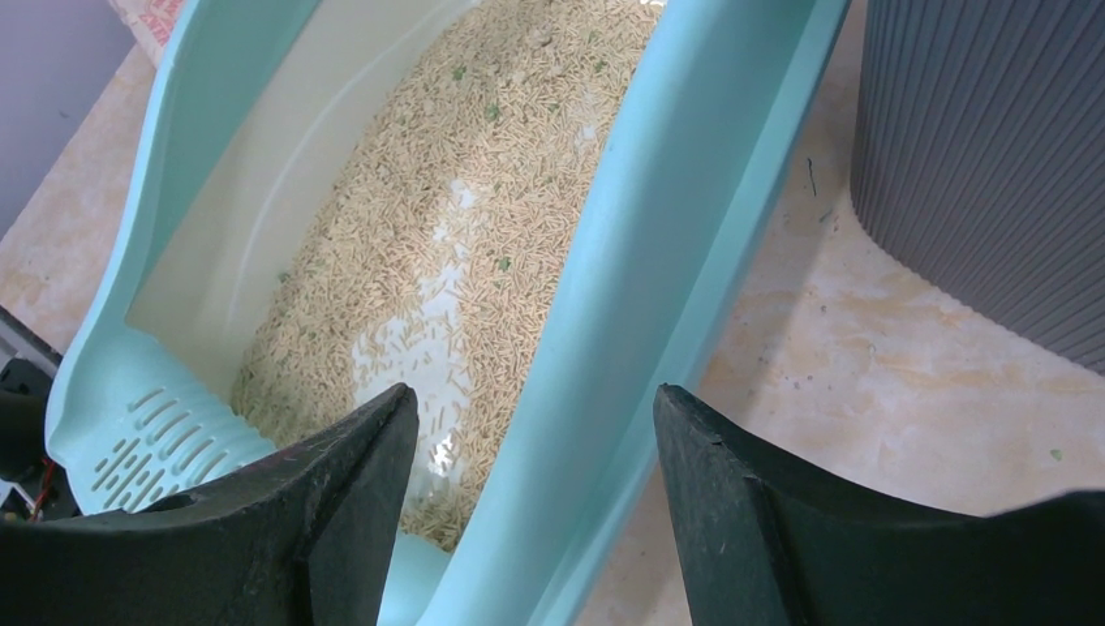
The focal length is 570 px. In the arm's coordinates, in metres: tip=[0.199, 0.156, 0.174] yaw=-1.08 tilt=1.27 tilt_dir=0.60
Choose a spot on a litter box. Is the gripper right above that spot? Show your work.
Litter box: at (652, 261)
Spot straight below the gripper: (597, 434)
Gap right in the image ≈ 0.026 m
Gap up in the image ≈ 0.057 m
Image right, in the arm's axes = (cos(yaw), sin(yaw)) = (cos(-1.08), sin(-1.08)) = (0.471, -0.882)
Image up, in the arm's axes = (-sin(yaw), cos(yaw)) = (0.882, 0.471)
Move = gap right × image right + gap up × image up = 0.026 × (0.471, -0.882) + 0.057 × (0.882, 0.471) = (0.063, 0.004) m
Goal = tip + move = (0.199, 0.156) + (0.063, 0.004) = (0.262, 0.160) m
Distance to move = √(0.063² + 0.004²) = 0.063 m
Lined up (within 0.02 m)? 0.063 ≥ 0.02, so no
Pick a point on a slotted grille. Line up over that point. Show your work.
Slotted grille: at (143, 438)
Spot straight below the gripper: (597, 434)
Gap right in the image ≈ -0.244 m
Gap up in the image ≈ 0.012 m
Image right, in the arm's axes = (cos(yaw), sin(yaw)) = (cos(-1.08), sin(-1.08)) = (0.471, -0.882)
Image up, in the arm's axes = (-sin(yaw), cos(yaw)) = (0.882, 0.471)
Move = gap right × image right + gap up × image up = -0.244 × (0.471, -0.882) + 0.012 × (0.882, 0.471) = (-0.104, 0.221) m
Goal = tip + move = (0.199, 0.156) + (-0.104, 0.221) = (0.095, 0.377) m
Distance to move = √((-0.104)² + 0.221²) = 0.244 m
Lined up already (within 0.02 m)? 0.244 ≥ 0.02, so no
